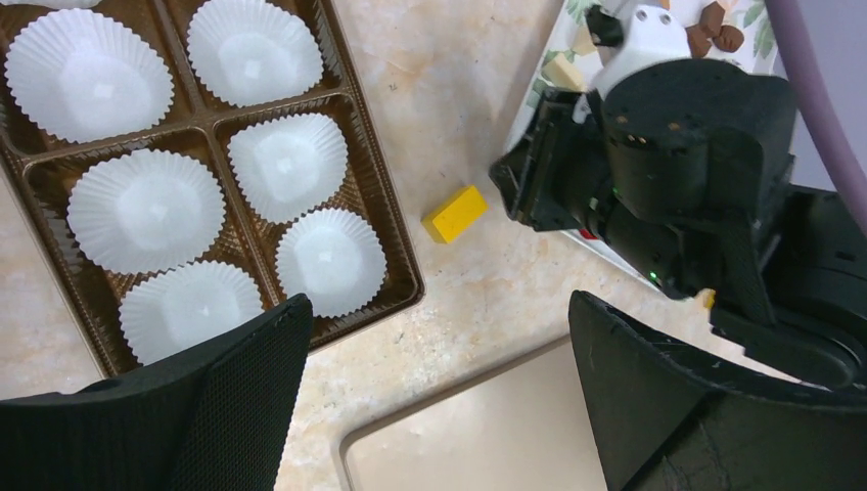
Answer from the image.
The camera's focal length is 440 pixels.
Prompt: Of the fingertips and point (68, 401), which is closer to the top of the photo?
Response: the fingertips

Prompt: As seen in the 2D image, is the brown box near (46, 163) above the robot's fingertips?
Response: yes

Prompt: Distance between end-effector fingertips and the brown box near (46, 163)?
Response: ~24.4 centimetres

